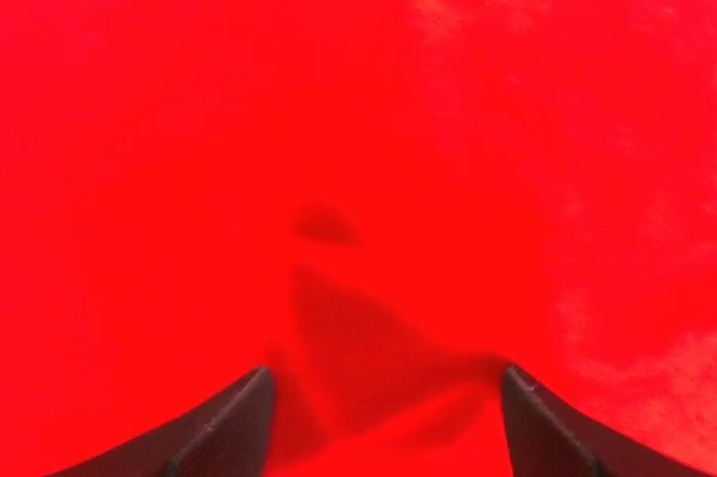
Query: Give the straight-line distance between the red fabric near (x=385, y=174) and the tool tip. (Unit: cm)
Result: about 5 cm
